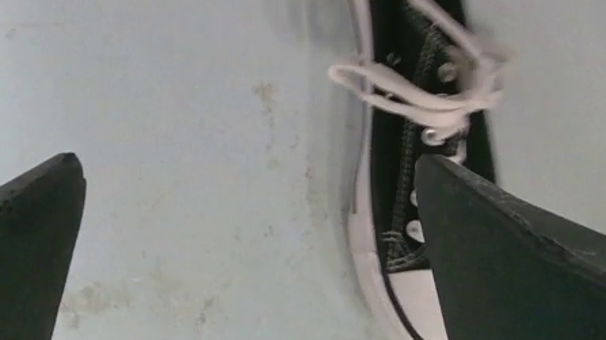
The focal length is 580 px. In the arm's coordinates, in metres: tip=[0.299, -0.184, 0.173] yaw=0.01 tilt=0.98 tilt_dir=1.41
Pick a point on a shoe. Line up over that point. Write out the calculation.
Shoe: at (423, 77)
Where the gripper would land: (172, 157)
Gap right in the image ~ 0.121 m
Gap up in the image ~ 0.040 m
Image right, in the arm's axes = (cos(yaw), sin(yaw)) = (cos(0.01), sin(0.01)) = (1.000, 0.010)
Image up, in the arm's axes = (-sin(yaw), cos(yaw)) = (-0.010, 1.000)
Move = gap right * image right + gap up * image up = 0.121 * (1.000, 0.010) + 0.040 * (-0.010, 1.000) = (0.121, 0.041) m
Goal = tip + move = (0.299, -0.184) + (0.121, 0.041) = (0.420, -0.143) m
Length of the move = sqrt(0.121**2 + 0.041**2) = 0.128 m
Lined up before moving (within 0.02 m)? 0.128 >= 0.02, so no
